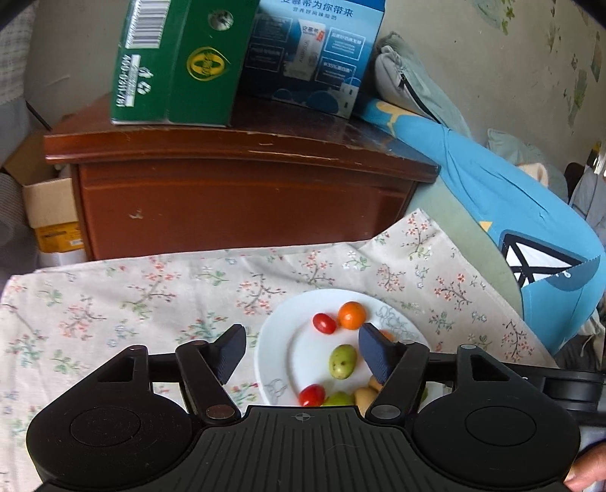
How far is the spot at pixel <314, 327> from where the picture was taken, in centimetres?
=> 30.1 cm or so.
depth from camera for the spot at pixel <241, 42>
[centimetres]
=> About 18.2 cm from the camera.
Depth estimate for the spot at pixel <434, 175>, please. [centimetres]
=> 38.3 cm, roughly.
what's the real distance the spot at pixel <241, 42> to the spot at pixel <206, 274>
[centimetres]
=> About 24.6 cm apart.
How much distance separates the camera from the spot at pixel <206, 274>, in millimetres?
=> 313 mm.
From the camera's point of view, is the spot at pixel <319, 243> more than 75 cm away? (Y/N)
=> N
